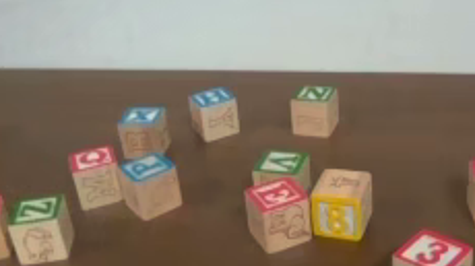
Q: Jaw opening for the green-faced cube at (x=38, y=215)?
A: 3.5 centimeters
Q: How far away from the viewer does the green-faced cube at (x=38, y=215) sit?
A: 41.1 centimeters
Q: Next, the distance between the green-faced cube at (x=38, y=215) and the red-and-white cube at (x=432, y=260).
A: 23.6 centimeters
